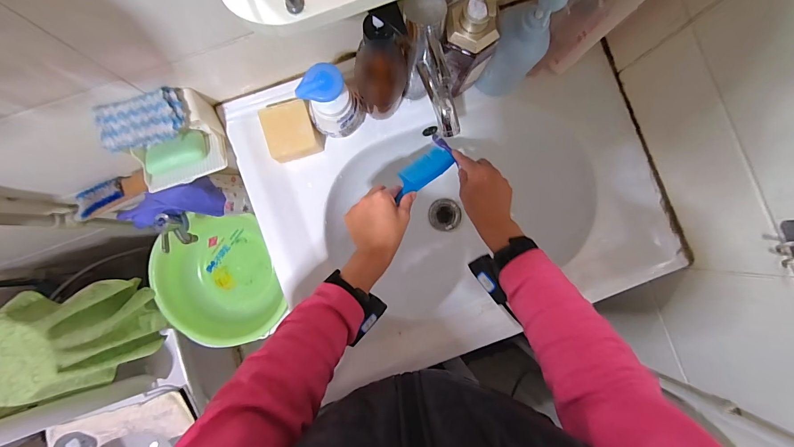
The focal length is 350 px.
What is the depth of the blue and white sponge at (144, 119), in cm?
44.5
